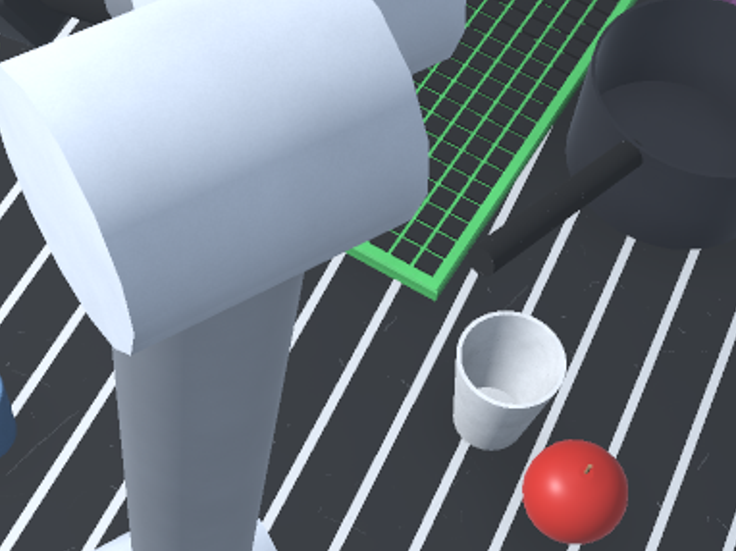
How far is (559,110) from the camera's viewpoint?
1.063 metres

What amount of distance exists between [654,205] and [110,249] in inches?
28.36

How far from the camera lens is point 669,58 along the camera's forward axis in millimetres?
1078

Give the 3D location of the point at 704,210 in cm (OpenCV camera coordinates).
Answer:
(24.4, -4.6, 97.2)

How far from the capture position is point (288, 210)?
331 mm

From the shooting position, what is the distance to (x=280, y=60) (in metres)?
0.327

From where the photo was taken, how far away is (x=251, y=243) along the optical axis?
1.085 ft

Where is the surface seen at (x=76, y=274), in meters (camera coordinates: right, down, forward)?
(-0.080, 0.000, 0.362)

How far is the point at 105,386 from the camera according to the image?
911 mm

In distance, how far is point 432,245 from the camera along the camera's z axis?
97.8 cm

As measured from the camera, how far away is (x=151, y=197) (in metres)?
0.312

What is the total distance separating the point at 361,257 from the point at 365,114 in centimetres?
64.6
